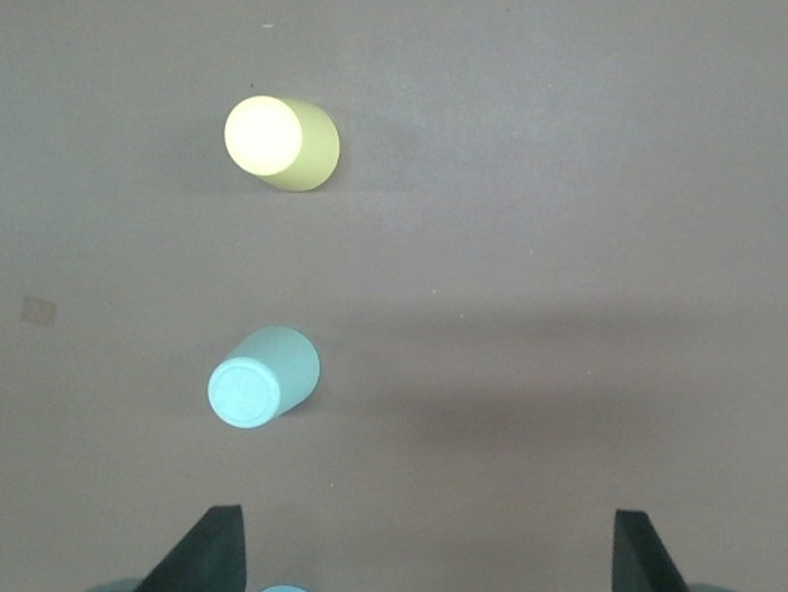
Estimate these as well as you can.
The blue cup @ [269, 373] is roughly 6.2 centimeters across.
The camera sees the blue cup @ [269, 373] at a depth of 47.7 centimeters.
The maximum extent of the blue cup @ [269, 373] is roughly 9.9 centimeters.
